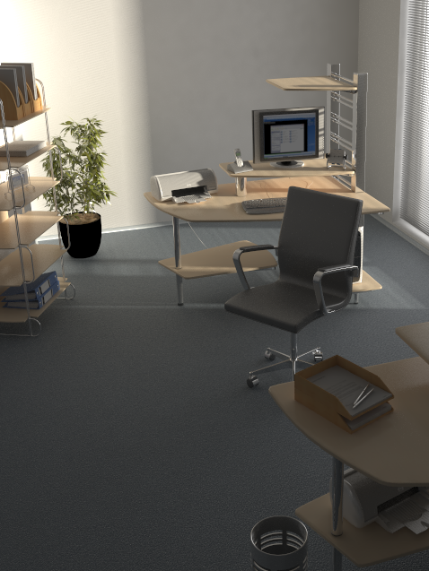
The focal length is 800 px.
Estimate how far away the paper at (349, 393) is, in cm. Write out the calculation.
Edge pixels: (307, 378), (391, 395)
True size ~ 32.2 cm
Size in the image = sqrt((391 - 307)**2 + (395 - 378)**2) = 86 px
Depth = focal length * true size / size in the image = 800 * 32.2 / 86 = 299.5 cm
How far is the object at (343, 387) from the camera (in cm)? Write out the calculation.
Edge pixels: (295, 376), (392, 397)
True size ~ 37.5 cm
Size in the image = sqrt((392 - 295)**2 + (397 - 376)**2) = 99 px
Depth = focal length * true size / size in the image = 800 * 37.5 / 99 = 303.0 cm
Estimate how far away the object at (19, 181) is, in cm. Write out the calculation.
Edge pixels: (13, 168), (13, 194)
True size ~ 16.7 cm
Size in the image = 194 - 168 = 26 px
Depth = focal length * true size / size in the image = 800 * 16.7 / 26 = 513.8 cm
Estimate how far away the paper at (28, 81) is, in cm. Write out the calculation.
Edge pixels: (10, 62), (36, 99)
True size ~ 29.2 cm
Size in the image = sqrt((36 - 10)**2 + (99 - 62)**2) = 45 px
Depth = focal length * true size / size in the image = 800 * 29.2 / 45 = 519.1 cm
